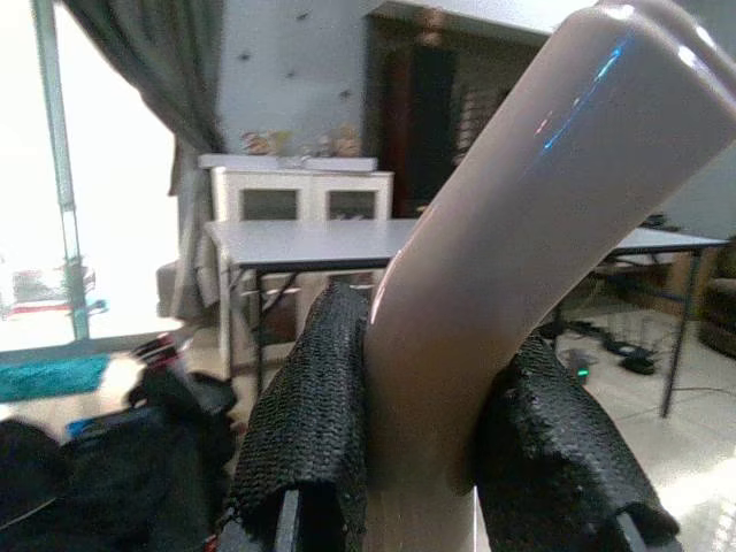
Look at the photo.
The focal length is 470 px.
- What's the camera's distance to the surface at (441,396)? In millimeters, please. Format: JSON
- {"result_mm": 67}
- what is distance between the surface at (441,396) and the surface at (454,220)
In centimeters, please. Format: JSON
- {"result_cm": 2.5}
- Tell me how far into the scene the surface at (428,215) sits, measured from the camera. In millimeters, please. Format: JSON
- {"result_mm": 68}
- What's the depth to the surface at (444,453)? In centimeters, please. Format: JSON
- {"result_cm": 7.1}
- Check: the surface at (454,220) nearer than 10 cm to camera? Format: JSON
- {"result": true}
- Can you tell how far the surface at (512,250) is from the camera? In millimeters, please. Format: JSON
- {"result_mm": 61}
